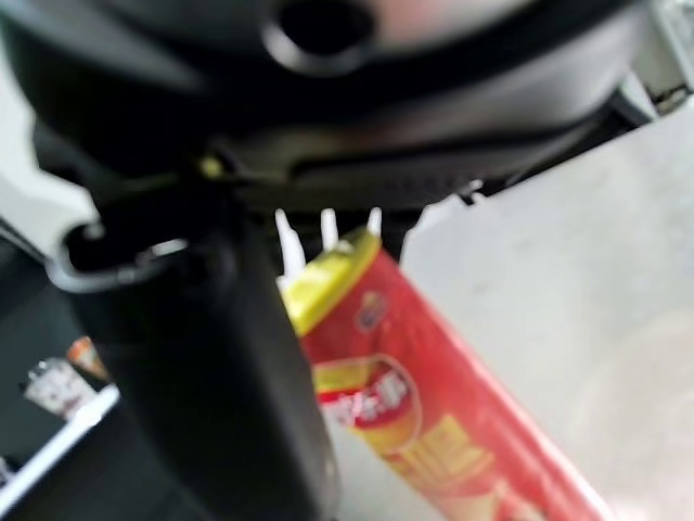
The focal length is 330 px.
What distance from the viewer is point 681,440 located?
0.559 feet

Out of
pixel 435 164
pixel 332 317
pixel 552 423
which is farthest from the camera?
pixel 552 423

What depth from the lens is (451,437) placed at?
0.141 meters

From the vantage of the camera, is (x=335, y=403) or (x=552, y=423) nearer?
(x=335, y=403)

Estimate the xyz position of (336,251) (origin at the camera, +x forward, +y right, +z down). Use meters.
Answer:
(0.144, -0.004, -0.009)

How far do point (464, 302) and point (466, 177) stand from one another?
16.36 inches

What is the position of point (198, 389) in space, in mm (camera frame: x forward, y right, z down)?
(76, -34, 27)

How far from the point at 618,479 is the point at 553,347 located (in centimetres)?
11.5

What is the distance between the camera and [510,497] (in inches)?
5.73

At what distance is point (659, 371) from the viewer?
0.203 meters

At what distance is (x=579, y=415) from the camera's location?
224mm

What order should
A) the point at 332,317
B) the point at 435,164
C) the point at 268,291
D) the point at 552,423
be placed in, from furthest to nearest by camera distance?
the point at 552,423 → the point at 332,317 → the point at 268,291 → the point at 435,164

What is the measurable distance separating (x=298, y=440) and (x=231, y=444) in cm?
2.0

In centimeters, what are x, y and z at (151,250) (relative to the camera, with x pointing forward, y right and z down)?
(7.0, -4.2, -0.5)

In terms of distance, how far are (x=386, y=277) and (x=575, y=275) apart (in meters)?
0.280

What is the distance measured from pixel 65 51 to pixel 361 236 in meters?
0.109

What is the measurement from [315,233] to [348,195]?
0.218 ft

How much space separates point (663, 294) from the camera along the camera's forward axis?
0.237 m

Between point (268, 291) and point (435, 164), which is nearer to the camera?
point (435, 164)

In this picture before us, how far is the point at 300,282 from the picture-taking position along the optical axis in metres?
0.140

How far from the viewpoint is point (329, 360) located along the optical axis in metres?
0.138

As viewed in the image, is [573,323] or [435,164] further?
[573,323]

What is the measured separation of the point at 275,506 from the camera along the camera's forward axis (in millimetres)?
91
